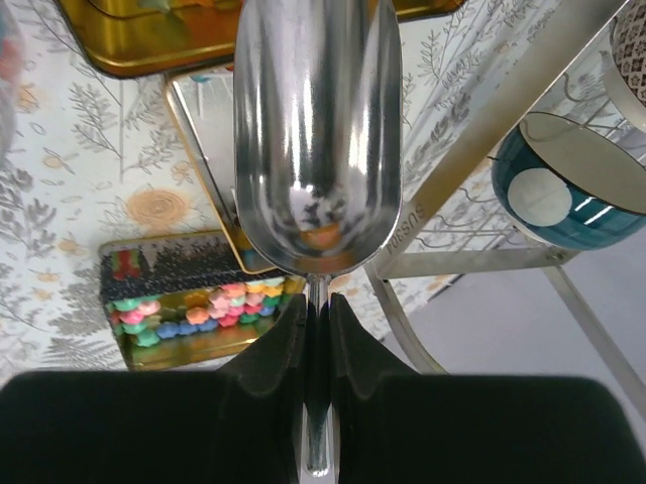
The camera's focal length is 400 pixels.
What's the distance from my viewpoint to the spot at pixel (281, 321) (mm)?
107 mm.
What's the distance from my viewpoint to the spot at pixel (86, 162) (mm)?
251 mm.
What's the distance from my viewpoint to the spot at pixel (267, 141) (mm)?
120 mm.
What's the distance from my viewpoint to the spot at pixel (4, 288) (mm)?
325 mm.
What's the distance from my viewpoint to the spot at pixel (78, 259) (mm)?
325 mm.
